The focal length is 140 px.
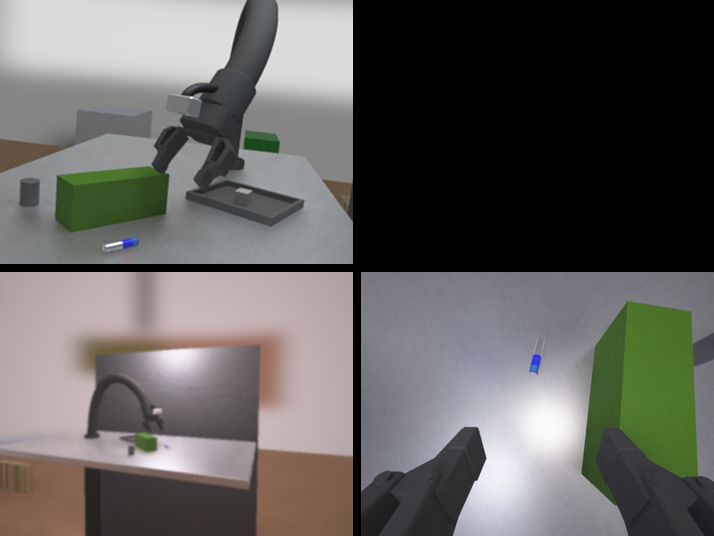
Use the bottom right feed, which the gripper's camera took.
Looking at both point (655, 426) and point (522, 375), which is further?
point (522, 375)

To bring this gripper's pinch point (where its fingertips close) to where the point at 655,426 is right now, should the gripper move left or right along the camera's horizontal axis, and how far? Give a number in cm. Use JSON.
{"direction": "right", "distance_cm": 8.0}

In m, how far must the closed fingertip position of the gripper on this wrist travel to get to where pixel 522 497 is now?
0.097

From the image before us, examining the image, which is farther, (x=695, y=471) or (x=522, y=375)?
(x=522, y=375)

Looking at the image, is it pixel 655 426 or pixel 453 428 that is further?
pixel 453 428

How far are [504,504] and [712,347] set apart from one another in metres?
0.273

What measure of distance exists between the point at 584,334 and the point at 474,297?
153 mm

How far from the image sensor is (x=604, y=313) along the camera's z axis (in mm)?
185

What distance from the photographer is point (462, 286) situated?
18.9cm

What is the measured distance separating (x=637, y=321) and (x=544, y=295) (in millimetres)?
133

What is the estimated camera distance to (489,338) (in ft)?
0.573

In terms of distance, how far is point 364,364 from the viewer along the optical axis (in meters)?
0.165

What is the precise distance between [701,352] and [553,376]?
0.555 ft

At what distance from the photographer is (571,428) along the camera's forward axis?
6.14 inches

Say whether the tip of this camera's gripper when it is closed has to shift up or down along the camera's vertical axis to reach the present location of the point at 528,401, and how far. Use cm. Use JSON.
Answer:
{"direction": "up", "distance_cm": 2.6}

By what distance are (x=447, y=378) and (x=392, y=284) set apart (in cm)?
15.9

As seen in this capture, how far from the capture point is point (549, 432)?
0.155 m

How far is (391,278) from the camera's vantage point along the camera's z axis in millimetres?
189

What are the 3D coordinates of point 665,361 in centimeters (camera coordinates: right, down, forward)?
(9.7, -3.2, 10.5)

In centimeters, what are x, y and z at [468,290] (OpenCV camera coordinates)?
(-9.4, -15.3, 18.7)

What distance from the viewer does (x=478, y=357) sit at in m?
0.170

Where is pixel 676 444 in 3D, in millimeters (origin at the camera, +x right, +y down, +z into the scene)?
(94, 27, 94)

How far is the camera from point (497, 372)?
0.546ft

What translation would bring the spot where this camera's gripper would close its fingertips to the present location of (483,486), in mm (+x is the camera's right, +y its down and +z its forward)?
(-58, 62, 63)

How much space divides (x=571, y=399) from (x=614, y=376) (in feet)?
0.182
